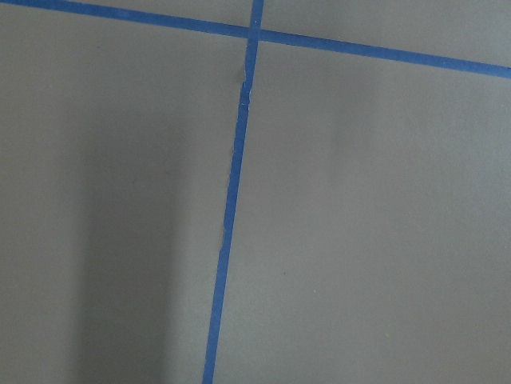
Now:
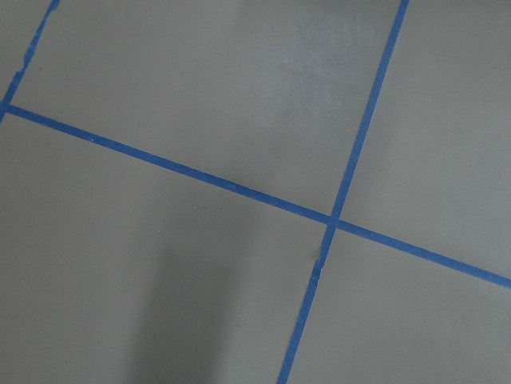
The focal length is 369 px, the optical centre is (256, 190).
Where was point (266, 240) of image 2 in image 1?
[179, 71]
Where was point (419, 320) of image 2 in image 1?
[368, 126]
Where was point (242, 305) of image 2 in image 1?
[168, 150]
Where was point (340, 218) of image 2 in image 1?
[261, 27]
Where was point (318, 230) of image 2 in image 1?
[238, 46]
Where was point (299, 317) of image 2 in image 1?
[234, 150]
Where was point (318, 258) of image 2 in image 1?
[244, 79]
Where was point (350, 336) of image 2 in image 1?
[294, 159]
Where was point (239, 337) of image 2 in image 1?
[173, 185]
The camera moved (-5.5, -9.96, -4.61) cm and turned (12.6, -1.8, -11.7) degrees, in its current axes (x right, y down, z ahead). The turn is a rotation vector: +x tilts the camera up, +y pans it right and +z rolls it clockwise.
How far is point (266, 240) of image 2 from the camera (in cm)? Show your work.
In image 1: (179, 71)
Lens distortion: small
Without the rotation = (179, 71) rotated by (-12.6, 1.8, 11.7) degrees = (211, 145)
Disparity in y = 145 - 240 = -95 px
Pixels from centre = 145 - 190 = -45 px
Depth = (focal length * move down - pixels from centre * move ahead) / disparity = (369 * (-9.96) - (-45) * (-4.61)) / (-95) = (-3675.24 - 207.45) / (-95) = -3882.69 / (-95) = 40.9 cm
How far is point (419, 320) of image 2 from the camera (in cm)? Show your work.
In image 1: (368, 126)
Lens distortion: small
Without the rotation = (368, 126) rotated by (-12.6, 1.8, 11.7) degrees = (382, 232)
Disparity in y = 232 - 320 = -88 px
Pixels from centre = 232 - 190 = 42 px
Depth = (focal length * move down - pixels from centre * move ahead) / disparity = (369 * (-9.96) - 42 * (-4.61)) / (-88) = (-3675.24 - (-193.62)) / (-88) = -3481.62 / (-88) = 39.6 cm
